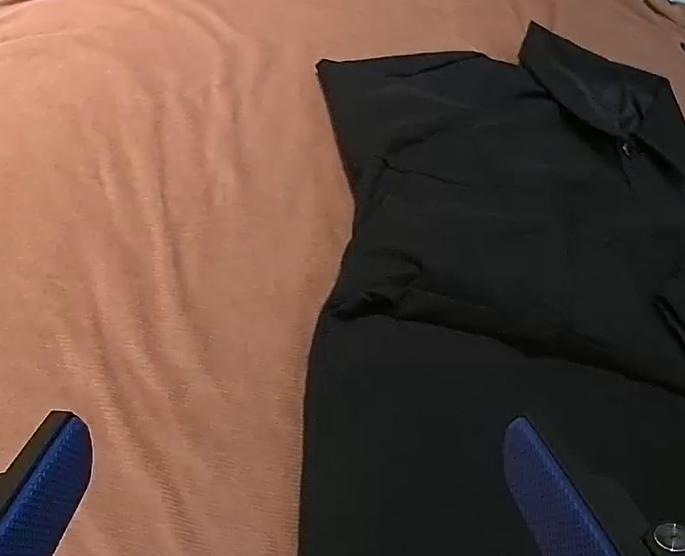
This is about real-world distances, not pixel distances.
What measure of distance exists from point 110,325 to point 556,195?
0.268 metres

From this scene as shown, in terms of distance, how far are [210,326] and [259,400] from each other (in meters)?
0.041

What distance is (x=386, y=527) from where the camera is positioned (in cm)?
21.4

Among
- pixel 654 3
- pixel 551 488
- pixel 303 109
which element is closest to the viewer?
pixel 551 488

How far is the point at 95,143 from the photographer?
0.293m

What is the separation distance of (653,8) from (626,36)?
186 mm

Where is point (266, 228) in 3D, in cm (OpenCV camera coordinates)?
(-4.0, -2.6, 29.5)

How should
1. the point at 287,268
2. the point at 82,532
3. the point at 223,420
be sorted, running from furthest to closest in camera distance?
the point at 287,268 > the point at 223,420 > the point at 82,532

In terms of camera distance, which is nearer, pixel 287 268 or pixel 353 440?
pixel 353 440

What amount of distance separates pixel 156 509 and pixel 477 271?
0.621 feet

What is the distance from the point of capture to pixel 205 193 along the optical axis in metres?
0.296

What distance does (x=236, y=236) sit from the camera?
28.7 cm

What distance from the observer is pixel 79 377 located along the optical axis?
0.727ft

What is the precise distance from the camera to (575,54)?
47.5 cm

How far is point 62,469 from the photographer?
95mm

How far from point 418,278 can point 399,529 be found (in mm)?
120

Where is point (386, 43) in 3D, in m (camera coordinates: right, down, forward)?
(0.038, -0.187, 0.426)

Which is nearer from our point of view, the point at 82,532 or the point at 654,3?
the point at 82,532

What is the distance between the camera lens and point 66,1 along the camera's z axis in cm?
35.5

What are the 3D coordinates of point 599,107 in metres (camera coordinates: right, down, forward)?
(0.230, -0.147, 0.451)

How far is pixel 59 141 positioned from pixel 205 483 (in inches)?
8.04

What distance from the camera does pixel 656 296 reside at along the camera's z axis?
32.6 centimetres
